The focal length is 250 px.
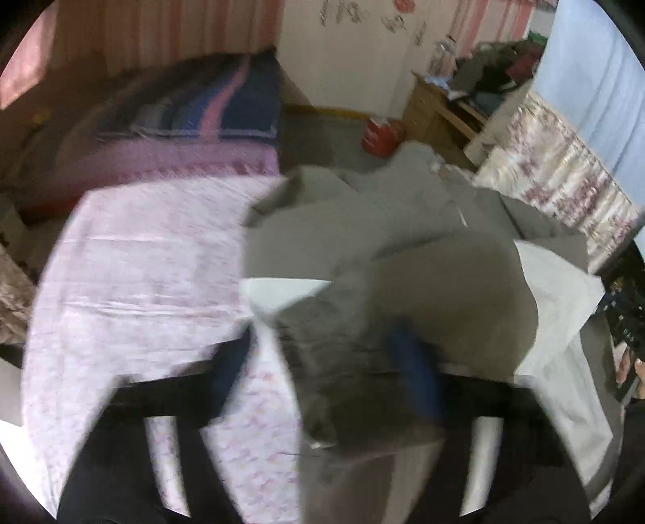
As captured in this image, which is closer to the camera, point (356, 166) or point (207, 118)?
point (207, 118)

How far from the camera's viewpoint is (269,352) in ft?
0.608

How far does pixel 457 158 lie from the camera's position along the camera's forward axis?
1.430 m

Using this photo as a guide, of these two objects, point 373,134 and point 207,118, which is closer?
point 207,118

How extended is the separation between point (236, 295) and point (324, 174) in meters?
0.179

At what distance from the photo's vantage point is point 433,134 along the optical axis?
147.0 cm

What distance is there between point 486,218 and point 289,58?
2.268m

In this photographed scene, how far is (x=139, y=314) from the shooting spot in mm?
176

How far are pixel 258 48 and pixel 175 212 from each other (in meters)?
2.796

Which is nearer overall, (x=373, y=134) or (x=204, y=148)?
(x=204, y=148)

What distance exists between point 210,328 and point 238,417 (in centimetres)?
7.7

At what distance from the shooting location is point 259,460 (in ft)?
0.434

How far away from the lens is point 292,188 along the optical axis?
27.5 centimetres

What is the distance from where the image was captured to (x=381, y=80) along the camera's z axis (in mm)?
1930

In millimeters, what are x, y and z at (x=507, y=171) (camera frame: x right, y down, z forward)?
(399, -187, 407)

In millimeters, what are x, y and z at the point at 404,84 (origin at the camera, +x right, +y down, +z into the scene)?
(808, -1730, 1957)

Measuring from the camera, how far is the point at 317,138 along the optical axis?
185.1cm

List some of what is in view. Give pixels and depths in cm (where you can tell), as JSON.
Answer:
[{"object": "wooden desk", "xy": [443, 109], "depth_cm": 125.3}, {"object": "pink floral cloth", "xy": [137, 274], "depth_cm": 19.7}, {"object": "grey sleeve cuff", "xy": [342, 362]}, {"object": "red container", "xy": [379, 135], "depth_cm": 171.7}]
